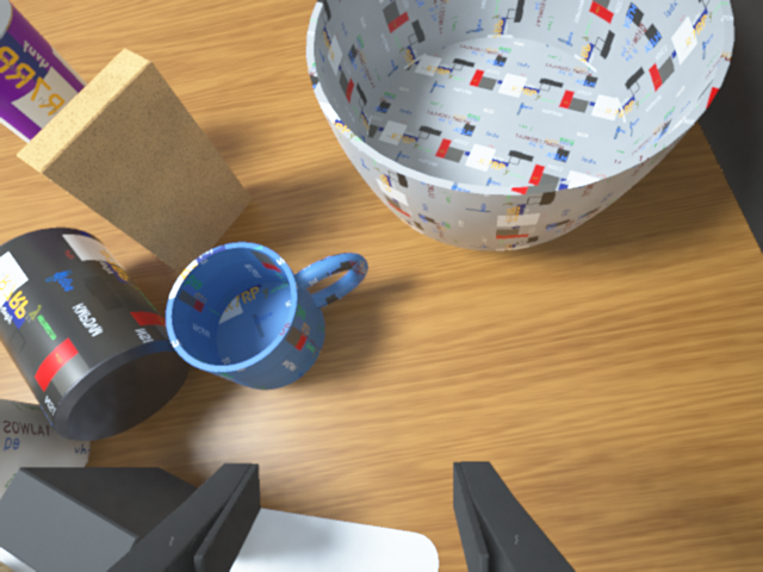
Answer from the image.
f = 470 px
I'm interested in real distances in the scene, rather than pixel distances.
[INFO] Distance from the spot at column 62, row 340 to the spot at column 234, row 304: 0.095 metres
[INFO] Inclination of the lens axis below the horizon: 68 degrees
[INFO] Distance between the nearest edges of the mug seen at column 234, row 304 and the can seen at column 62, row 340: 0.004 metres
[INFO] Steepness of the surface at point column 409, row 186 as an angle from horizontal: 86 degrees
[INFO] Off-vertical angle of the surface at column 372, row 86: 15 degrees
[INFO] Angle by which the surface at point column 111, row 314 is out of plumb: 47 degrees
